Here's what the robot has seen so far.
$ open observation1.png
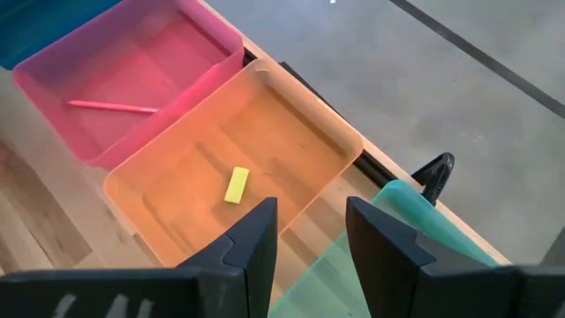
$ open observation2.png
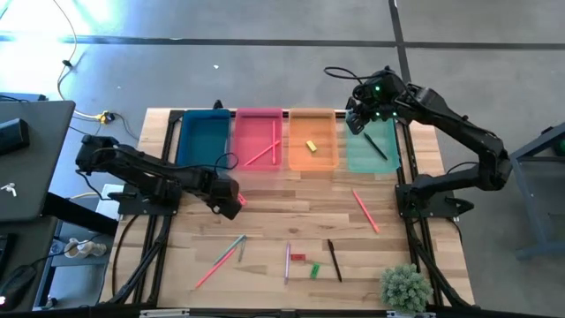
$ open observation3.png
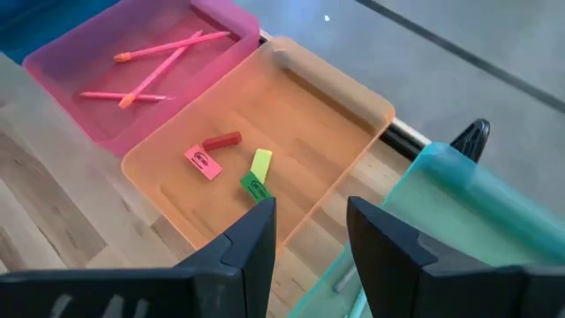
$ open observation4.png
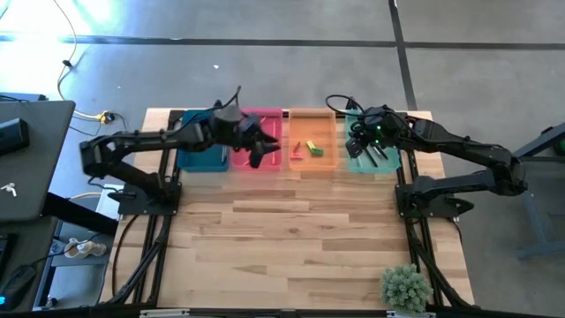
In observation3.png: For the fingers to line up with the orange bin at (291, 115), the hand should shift 0.007 meters left.
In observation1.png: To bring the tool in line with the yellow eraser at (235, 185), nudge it left.
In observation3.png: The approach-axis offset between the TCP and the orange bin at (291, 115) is 0.297 meters.
